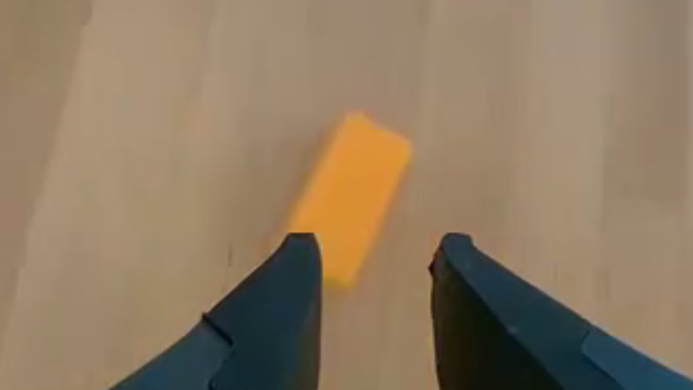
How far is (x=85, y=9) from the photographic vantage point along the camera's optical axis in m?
0.267

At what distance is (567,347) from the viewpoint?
7.0 centimetres

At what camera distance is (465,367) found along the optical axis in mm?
89

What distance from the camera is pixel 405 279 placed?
0.291 meters

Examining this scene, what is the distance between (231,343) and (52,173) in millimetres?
211

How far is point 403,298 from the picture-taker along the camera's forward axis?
0.949ft

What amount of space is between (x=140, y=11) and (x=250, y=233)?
100 mm

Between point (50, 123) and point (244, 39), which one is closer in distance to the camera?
point (50, 123)

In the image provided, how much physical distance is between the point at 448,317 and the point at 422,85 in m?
0.224

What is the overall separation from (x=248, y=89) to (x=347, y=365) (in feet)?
0.383

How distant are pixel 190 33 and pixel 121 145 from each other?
55 millimetres

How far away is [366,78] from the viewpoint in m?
0.301

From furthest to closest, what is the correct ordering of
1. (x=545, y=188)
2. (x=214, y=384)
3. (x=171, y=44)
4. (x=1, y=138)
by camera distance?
(x=545, y=188) → (x=171, y=44) → (x=1, y=138) → (x=214, y=384)

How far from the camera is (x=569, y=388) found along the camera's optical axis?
6.3 centimetres

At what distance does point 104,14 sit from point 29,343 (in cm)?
12.8

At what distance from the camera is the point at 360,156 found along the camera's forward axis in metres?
0.262

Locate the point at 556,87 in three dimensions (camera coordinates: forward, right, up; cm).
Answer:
(33.1, 9.8, 5.1)

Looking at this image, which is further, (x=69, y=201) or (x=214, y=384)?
(x=69, y=201)

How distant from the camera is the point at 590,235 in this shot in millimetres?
322

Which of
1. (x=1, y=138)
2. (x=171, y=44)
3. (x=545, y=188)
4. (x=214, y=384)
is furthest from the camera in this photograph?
(x=545, y=188)

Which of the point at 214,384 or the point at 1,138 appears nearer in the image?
the point at 214,384

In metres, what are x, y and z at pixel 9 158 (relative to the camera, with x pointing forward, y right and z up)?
(0.250, -0.124, 0.013)

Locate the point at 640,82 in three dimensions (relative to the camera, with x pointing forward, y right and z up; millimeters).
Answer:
(347, 144, 56)
